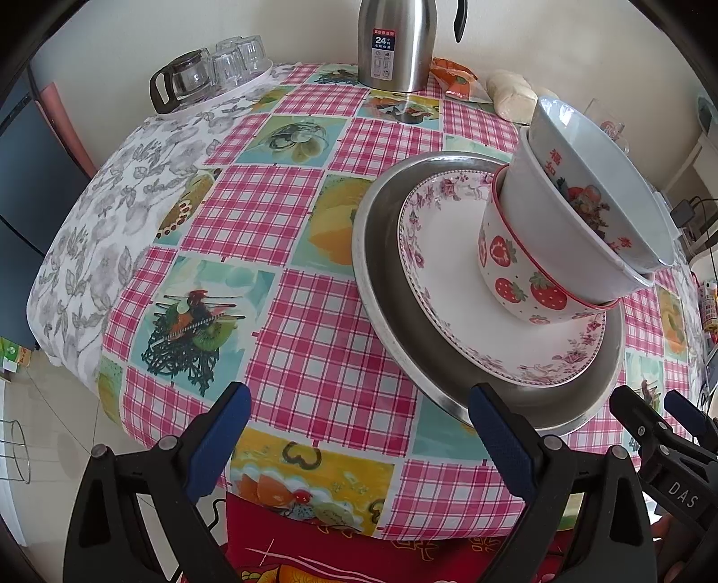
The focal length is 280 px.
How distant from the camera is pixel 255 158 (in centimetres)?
27.9

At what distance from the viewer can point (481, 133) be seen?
1.011 ft

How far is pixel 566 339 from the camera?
0.161m

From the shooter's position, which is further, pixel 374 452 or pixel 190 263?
pixel 190 263

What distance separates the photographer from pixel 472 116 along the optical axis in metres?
0.325

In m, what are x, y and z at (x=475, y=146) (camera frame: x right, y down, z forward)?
(0.155, -0.215, 0.295)

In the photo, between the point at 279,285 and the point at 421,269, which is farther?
the point at 279,285

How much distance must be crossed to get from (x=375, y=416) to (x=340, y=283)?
10.6 centimetres

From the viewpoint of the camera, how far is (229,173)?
27.0 centimetres

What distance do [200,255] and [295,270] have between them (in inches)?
3.98

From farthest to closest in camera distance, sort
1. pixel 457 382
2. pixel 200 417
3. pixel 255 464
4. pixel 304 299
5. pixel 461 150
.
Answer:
pixel 461 150, pixel 304 299, pixel 255 464, pixel 457 382, pixel 200 417

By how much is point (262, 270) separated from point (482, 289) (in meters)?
0.175

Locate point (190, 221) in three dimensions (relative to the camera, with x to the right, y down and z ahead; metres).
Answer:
(-0.178, -0.093, 0.244)

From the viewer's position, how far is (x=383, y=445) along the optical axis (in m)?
0.171

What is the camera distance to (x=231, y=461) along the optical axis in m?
0.164

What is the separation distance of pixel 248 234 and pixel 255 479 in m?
0.208

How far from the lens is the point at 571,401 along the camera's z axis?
5.14 inches
